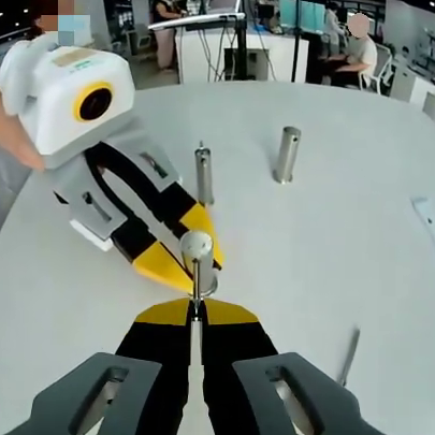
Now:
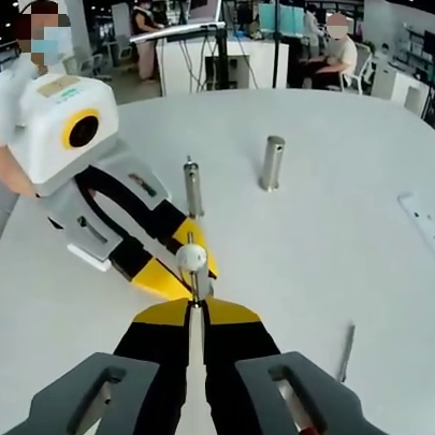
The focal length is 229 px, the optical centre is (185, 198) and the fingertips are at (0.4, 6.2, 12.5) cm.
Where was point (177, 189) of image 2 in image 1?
[188, 174]
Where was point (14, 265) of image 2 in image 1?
[19, 247]
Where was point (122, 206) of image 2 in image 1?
[131, 186]
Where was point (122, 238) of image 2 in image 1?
[127, 218]
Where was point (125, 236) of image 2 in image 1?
[130, 216]
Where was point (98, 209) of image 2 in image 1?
[105, 187]
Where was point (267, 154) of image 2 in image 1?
[282, 145]
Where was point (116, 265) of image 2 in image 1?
[117, 245]
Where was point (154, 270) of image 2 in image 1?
[157, 254]
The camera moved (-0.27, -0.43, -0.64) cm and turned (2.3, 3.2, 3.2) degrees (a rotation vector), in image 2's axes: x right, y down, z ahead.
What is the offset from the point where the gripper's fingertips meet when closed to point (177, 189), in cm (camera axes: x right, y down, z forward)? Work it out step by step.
Same point in image 1: (188, 174)
Lens distortion: small
Corrected for the turn = (188, 174) rotated by (-2.3, -3.2, -3.2) degrees = (174, 183)
Shift in y = 183 - 189 = -6 px, too small to triangulate
Depth ≈ 27.7 cm
Right of the camera = (x - centre x) · depth / focal length = (177 - 185) · 27.7 / 229 = -1.0 cm
Down from the camera = (y - centre y) · depth / focal length = (189 - 198) · 27.7 / 229 = -1.1 cm
From the fingertips = (right, down, depth) - fingertips = (-1.0, -1.1, 27.7) - (0.4, 6.2, 12.5) = (-1.4, -7.3, 15.2) cm
Between the fingers? no
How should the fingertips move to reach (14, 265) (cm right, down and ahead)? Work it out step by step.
Same point in image 1: (19, 247)
Lens distortion: too large to triangulate
Depth ≈ 20.7 cm
Right of the camera ≈ -20.4 cm
Down from the camera ≈ 8.1 cm
From the fingertips = (right, down, depth) - fingertips = (-20.4, 8.1, 20.7) - (0.4, 6.2, 12.5) = (-20.8, 1.9, 8.2) cm
Between the fingers? no
